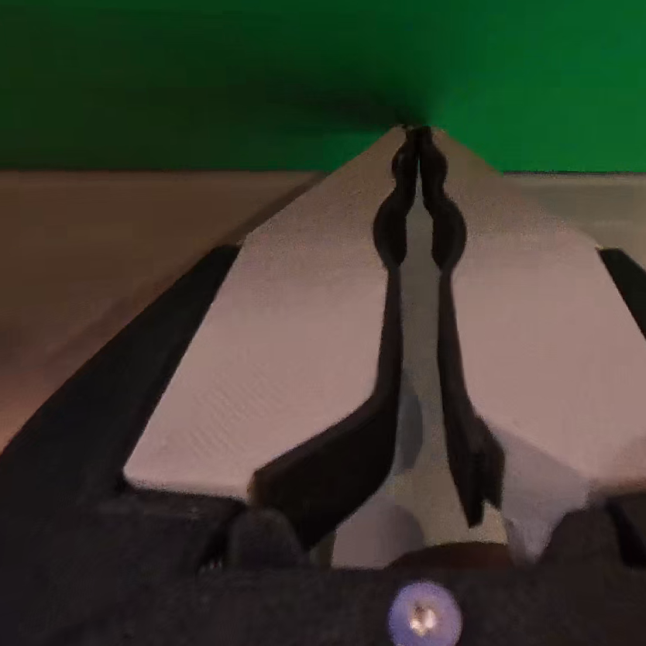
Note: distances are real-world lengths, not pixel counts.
Next, the distance between the spot at pixel 283,108 and the spot at pixel 1,314.
0.088 m.
Next, the distance between the spot at pixel 16,321 and the spot at pixel 629,91.
0.155 m.
Next, the distance between the spot at pixel 602,434 and the spot at pixel 436,250.
0.054 m.
From where this photo was taken, how far away is the spot at pixel 436,250?
0.115 m.
Does the camera see the spot at pixel 602,434 from a shorter distance than the spot at pixel 629,91?
Yes.
Tell me which of the spot at pixel 16,321 and the spot at pixel 283,108 sits nearer to the lens.
The spot at pixel 283,108.
The spot at pixel 201,293 nearer to the lens than the spot at pixel 1,314?
Yes.
